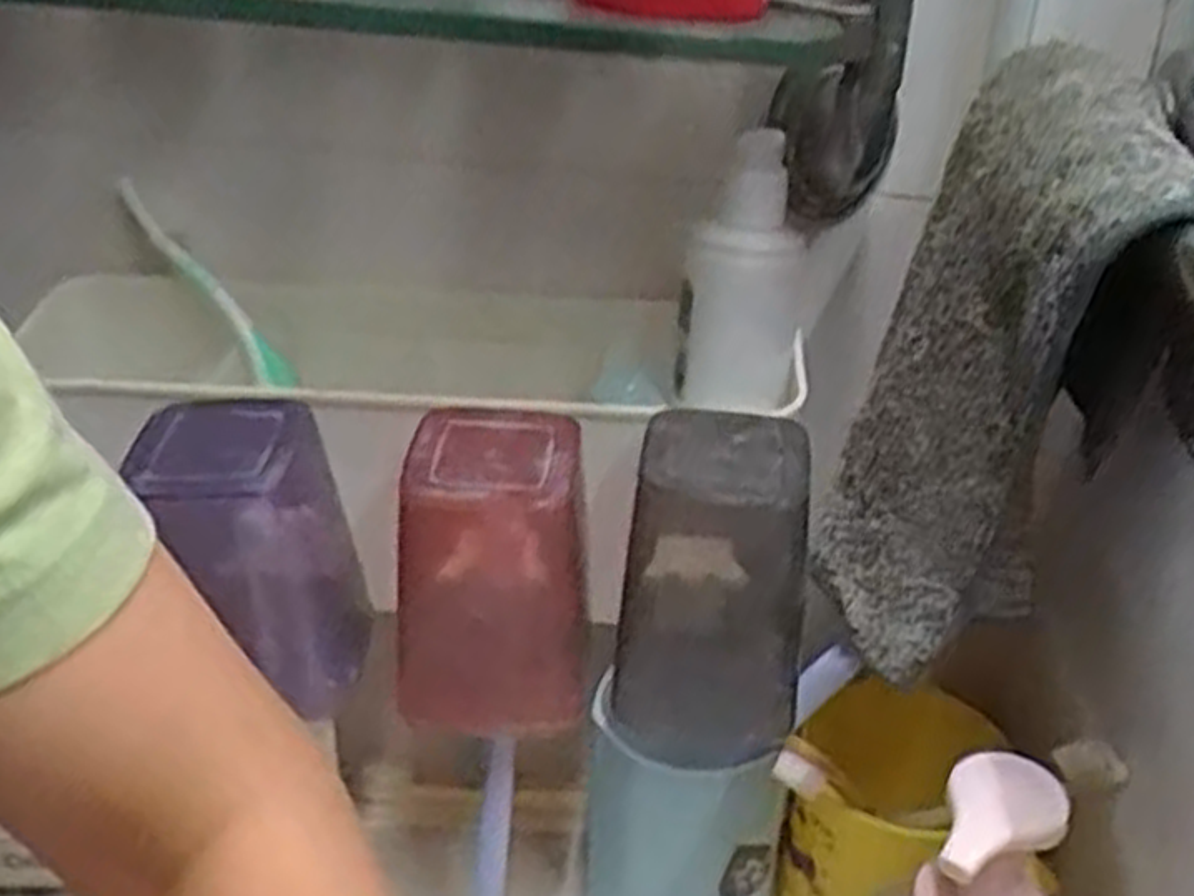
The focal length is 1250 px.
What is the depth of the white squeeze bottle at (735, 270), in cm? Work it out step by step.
Edges: (756, 129), (730, 410)
Real size ≈ 10.0 cm
Size in the image = √((756 - 730)² + (410 - 129)²) = 282 px
Distance from the camera = focal length × real size / size in the image = 1250 × 10.0 / 282 = 44.3 cm
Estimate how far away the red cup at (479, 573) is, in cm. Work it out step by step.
Edges: (493, 411), (491, 737)
Real size ≈ 10.9 cm
Size in the image = √((493 - 491)² + (737 - 411)²) = 326 px
Distance from the camera = focal length × real size / size in the image = 1250 × 10.9 / 326 = 41.8 cm
